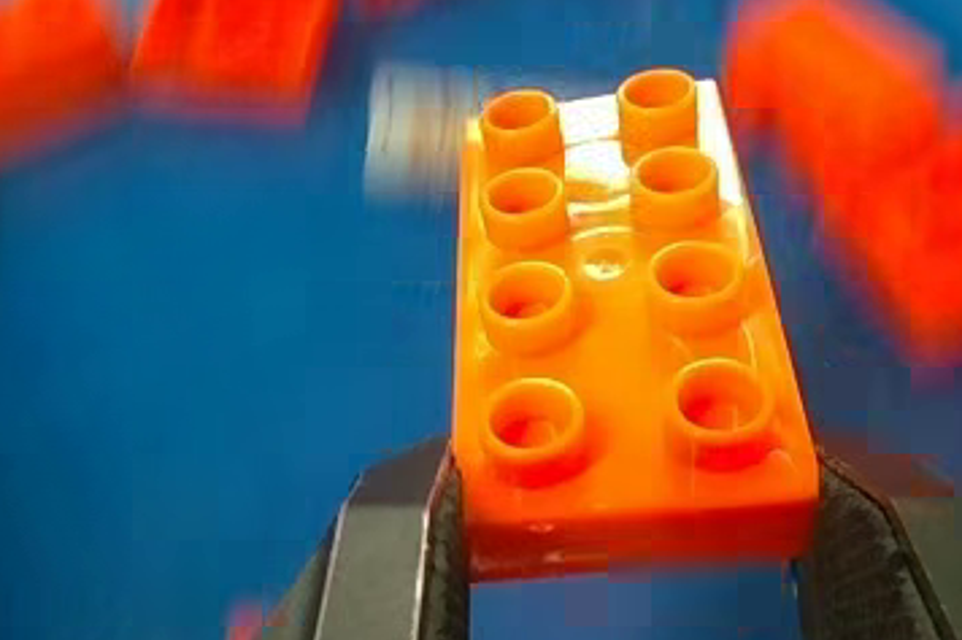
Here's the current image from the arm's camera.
The true width of the orange block near (620, 317) is 3.0 cm.
The camera is separated from the orange block near (620, 317) by 10.0 cm.
